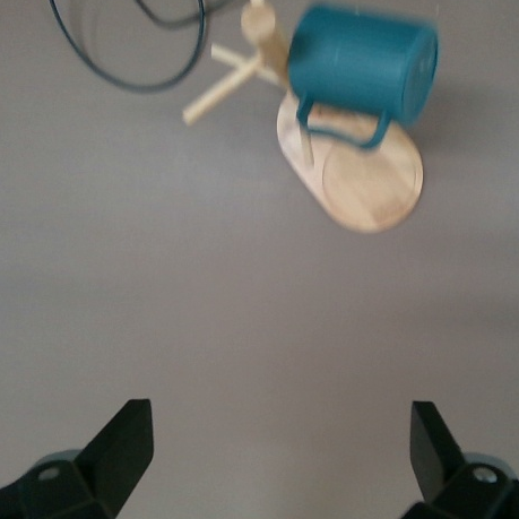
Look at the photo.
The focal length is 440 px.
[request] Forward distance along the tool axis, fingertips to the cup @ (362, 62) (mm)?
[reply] 175
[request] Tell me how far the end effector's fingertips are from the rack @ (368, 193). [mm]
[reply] 444
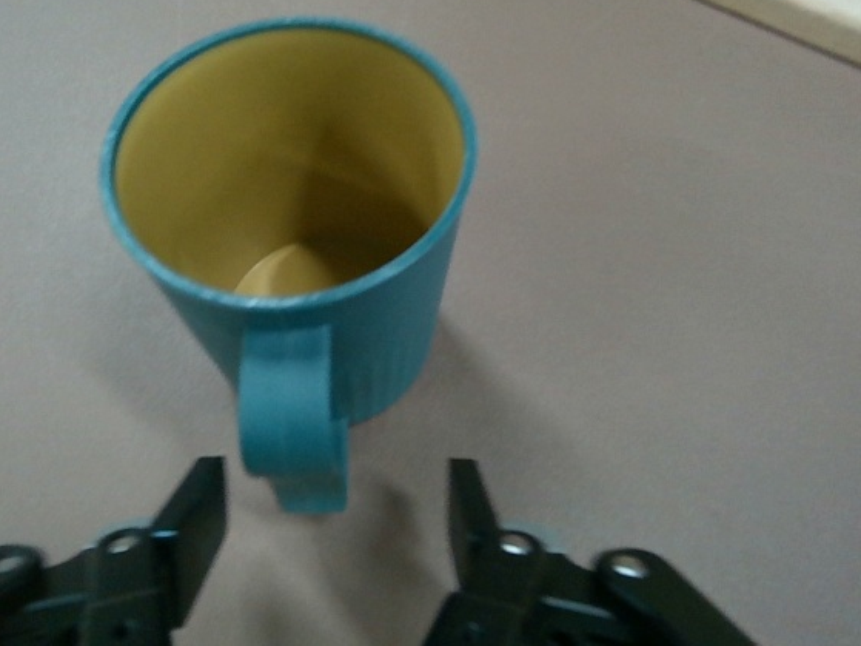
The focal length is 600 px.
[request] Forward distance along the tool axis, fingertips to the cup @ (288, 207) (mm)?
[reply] 54
